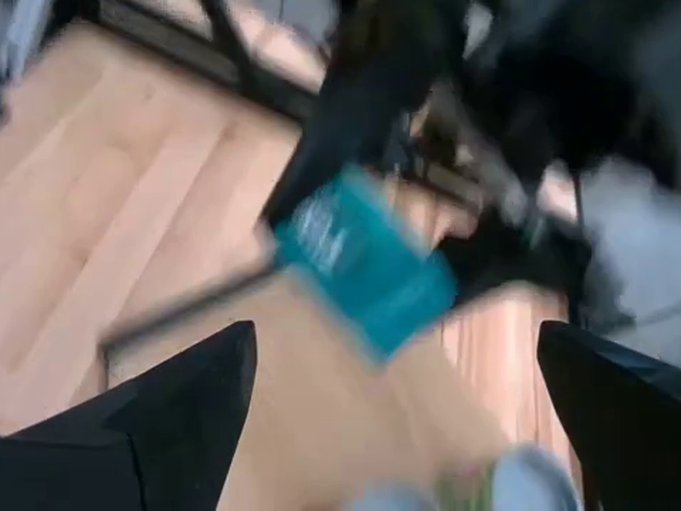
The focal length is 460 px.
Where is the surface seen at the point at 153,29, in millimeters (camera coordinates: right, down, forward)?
(-225, -274, 564)

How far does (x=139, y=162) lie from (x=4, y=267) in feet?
0.522

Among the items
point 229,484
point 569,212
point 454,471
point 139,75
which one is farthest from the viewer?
point 569,212

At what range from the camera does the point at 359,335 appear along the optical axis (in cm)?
14.1

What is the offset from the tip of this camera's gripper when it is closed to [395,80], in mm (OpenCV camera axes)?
(2, -74, 36)

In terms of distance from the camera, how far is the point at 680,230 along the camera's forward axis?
2762 millimetres

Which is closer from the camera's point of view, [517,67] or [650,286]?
[517,67]

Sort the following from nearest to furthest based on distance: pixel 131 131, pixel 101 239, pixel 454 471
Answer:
pixel 454 471 → pixel 101 239 → pixel 131 131

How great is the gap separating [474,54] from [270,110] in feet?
1.518

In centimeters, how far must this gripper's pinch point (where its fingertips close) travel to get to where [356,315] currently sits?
3.2

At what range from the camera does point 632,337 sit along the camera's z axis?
2082 mm

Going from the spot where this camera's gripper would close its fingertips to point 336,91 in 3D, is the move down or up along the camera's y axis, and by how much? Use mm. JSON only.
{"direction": "up", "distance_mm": 76}

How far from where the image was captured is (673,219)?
2800mm

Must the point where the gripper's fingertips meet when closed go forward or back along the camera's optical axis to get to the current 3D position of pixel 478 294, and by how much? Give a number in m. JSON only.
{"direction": "forward", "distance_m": 0.074}

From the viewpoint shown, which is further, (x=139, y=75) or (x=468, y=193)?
(x=468, y=193)

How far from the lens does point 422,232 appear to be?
60.3 centimetres

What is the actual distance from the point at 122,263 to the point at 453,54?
1.215 ft

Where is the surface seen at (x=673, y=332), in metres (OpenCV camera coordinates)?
(1.680, 0.390, 2.221)

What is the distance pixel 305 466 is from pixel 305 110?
44.9cm

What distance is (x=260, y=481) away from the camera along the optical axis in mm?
253

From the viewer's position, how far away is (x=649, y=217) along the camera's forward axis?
8.767ft

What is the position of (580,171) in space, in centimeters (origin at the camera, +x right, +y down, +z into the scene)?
(9.1, -3.2, 16.9)

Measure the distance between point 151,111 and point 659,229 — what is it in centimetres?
302.0

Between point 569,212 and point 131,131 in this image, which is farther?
point 569,212

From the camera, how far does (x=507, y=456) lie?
26.0 cm

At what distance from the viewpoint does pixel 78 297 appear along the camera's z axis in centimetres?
39.9

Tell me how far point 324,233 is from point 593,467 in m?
0.090
